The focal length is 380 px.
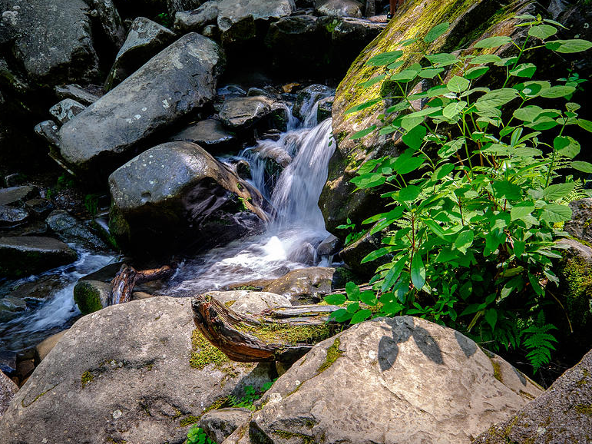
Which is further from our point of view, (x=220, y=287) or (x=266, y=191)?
(x=266, y=191)

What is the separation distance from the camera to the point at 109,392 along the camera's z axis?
2736 mm

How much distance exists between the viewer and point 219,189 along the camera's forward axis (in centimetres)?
663

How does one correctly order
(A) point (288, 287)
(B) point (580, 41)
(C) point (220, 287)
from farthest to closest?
1. (C) point (220, 287)
2. (A) point (288, 287)
3. (B) point (580, 41)

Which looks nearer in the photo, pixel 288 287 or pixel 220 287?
pixel 288 287

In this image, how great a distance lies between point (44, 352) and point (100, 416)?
2.80 meters

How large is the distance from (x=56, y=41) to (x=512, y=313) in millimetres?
11225

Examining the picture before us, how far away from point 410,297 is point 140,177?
17.6 ft

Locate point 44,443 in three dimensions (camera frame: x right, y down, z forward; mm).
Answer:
(-1731, 1526, 2582)

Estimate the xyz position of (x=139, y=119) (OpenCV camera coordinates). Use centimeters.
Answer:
(-316, -207, 759)

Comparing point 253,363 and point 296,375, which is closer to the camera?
point 296,375

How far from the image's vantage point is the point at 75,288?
229 inches

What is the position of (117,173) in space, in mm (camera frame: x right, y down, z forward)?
(-3044, -832, 6417)

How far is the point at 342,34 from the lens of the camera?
8.61 meters

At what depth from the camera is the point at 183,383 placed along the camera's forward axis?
2769 millimetres

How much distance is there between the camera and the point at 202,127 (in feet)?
27.0

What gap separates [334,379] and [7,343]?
227 inches

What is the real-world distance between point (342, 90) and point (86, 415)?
4.33 meters

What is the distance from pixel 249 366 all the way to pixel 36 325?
4647 mm

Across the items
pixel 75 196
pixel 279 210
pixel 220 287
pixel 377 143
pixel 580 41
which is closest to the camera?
pixel 580 41

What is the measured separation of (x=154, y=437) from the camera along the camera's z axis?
2586 mm

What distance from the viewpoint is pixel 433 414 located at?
59.8 inches

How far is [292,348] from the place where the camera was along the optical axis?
7.92 ft
